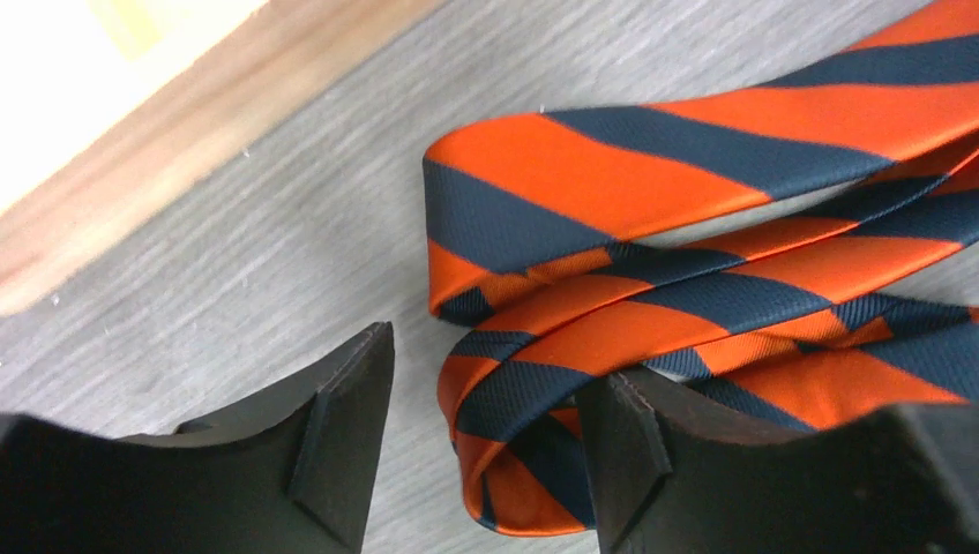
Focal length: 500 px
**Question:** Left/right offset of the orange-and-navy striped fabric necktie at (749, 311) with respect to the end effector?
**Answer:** 0.06 m to the right

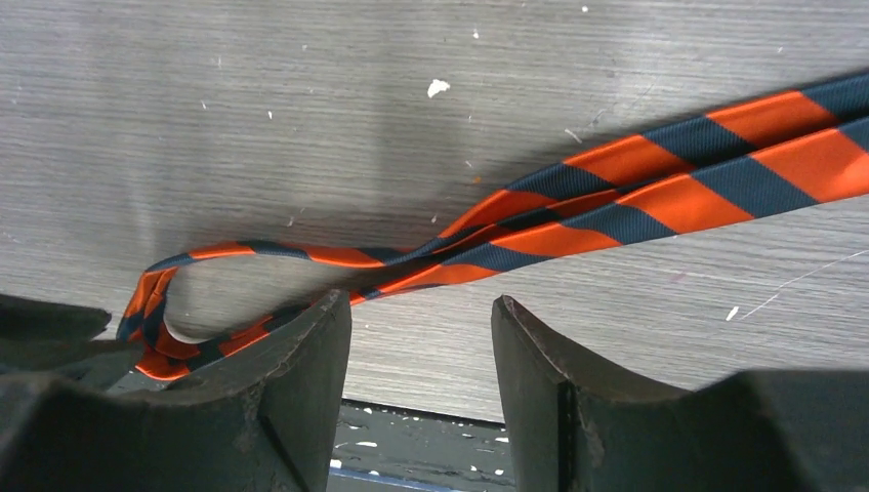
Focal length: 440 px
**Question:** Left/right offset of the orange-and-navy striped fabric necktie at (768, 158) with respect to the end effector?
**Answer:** 0.14 m to the right

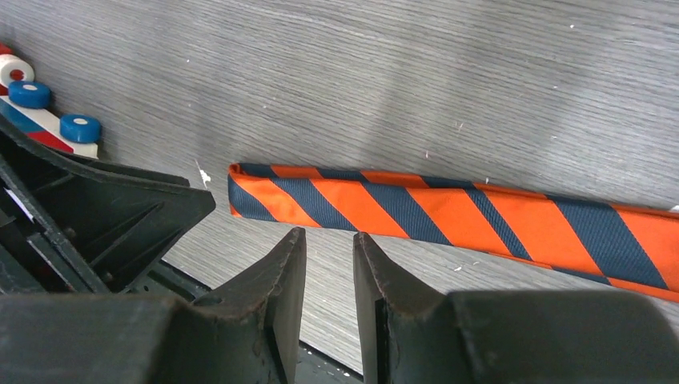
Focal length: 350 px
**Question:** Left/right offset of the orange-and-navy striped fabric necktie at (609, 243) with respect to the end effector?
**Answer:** 0.13 m to the right

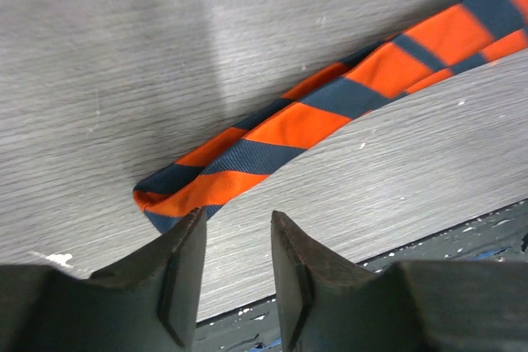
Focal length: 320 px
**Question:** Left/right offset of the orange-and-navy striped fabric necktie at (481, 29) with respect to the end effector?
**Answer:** 0.13 m to the right

